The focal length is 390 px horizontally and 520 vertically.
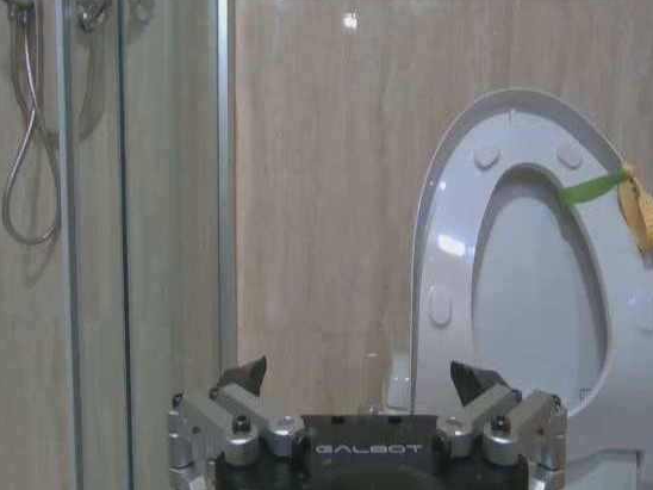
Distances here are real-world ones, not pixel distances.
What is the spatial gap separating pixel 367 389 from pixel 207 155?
1.811ft

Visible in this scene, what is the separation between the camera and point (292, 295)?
0.937 metres

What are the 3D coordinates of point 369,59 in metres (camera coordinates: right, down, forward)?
(0.102, -0.328, 0.909)

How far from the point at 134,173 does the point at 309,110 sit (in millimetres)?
439

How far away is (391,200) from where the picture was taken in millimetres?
915

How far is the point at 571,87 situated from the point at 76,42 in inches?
37.97

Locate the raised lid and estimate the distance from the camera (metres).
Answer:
[538,281], 0.633 metres

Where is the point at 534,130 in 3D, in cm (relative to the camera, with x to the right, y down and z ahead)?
(35.2, -14.6, 64.0)

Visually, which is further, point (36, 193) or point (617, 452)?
point (36, 193)

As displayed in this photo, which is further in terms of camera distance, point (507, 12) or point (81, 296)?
point (507, 12)

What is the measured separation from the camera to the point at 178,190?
77.6 centimetres

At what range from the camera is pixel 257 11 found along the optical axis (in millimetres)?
931

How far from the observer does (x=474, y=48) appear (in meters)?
0.886

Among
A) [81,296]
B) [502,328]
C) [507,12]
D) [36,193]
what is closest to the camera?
[81,296]

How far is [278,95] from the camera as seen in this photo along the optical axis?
0.935 meters

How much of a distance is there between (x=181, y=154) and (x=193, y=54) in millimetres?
177

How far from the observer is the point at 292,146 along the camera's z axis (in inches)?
36.78

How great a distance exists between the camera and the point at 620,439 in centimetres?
52.9
